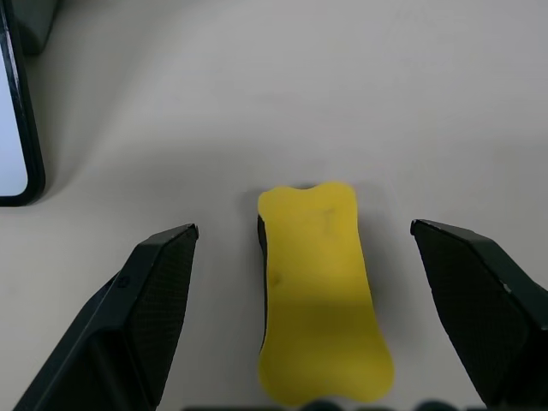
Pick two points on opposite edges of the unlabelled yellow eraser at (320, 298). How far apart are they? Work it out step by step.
Real size ≈ 6.9 cm
Opposite edges: (312, 186), (328, 395)
Size in pixels = sqrt((328 - 312)^2 + (395 - 186)^2) = 210 px
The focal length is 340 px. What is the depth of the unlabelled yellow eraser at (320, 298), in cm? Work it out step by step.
Depth = focal length * real size / size in pixels = 340 * 6.9 / 210 = 11.2 cm
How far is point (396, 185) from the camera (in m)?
0.146
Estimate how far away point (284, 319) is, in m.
0.106
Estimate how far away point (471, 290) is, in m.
0.075
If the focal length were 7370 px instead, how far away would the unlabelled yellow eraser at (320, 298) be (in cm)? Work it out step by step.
Depth = focal length * real size / size in pixels = 7370 * 6.9 / 210 = 242.2 cm
